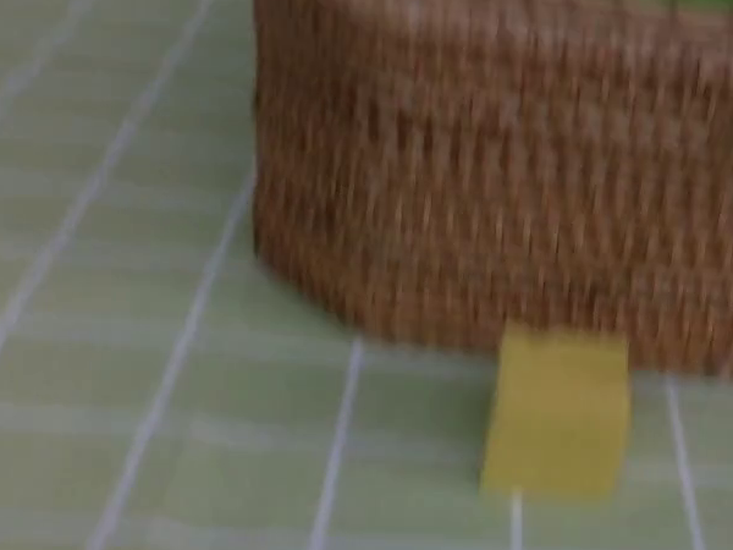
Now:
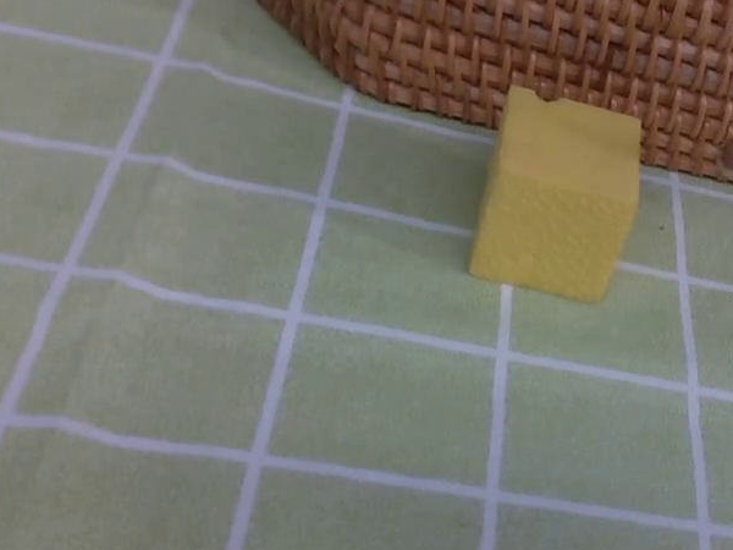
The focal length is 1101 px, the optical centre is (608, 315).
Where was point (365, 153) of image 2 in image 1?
[377, 393]
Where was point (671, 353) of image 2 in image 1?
[678, 540]
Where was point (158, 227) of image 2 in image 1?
[187, 481]
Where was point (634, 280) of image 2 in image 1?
[636, 478]
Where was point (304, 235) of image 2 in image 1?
[322, 472]
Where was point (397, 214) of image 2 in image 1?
[408, 443]
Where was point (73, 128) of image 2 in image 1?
[109, 401]
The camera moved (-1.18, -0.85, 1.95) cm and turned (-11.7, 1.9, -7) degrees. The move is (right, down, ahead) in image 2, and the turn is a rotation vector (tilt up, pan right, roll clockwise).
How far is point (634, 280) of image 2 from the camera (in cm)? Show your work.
In image 1: (636, 478)
Lens distortion: small
With the camera's turn undone = (636, 478) rotated by (11.7, -1.9, 7) degrees = (593, 252)
Disparity in x = 593 - 634 = -41 px
Pixels from centre = 593 - 608 = -15 px
Depth = (focal length · move right - pixels from centre · move ahead) / disparity = (1101 · (-1.18) - (-15) · 1.95) / (-41) = (-1299.18 - (-29.25)) / (-41) = -1269.93 / (-41) = 31.0 cm
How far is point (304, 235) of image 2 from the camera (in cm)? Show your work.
In image 1: (322, 472)
Lens distortion: small
With the camera's turn undone = (322, 472) rotated by (11.7, -1.9, 7) degrees = (281, 209)
Disparity in y = 209 - 235 = -26 px
Pixels from centre = 209 - 315 = -106 px
Depth = (focal length · move down - pixels from centre · move ahead) / disparity = (1101 · (-0.85) - (-106) · 1.95) / (-26) = (-935.85 - (-206.7)) / (-26) = -729.15 / (-26) = 28.0 cm
